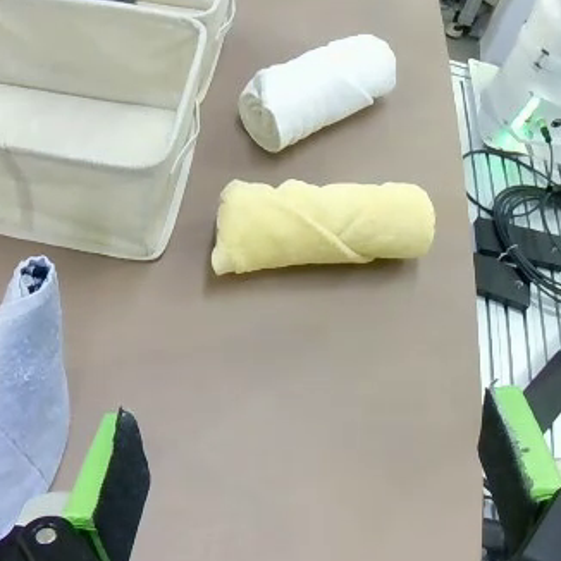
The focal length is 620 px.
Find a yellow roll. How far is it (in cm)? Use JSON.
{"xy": [295, 224], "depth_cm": 57.3}
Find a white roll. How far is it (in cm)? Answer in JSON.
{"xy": [303, 95], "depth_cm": 68.1}
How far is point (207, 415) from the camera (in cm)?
52.6
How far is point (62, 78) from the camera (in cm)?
69.9
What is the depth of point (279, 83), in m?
0.67
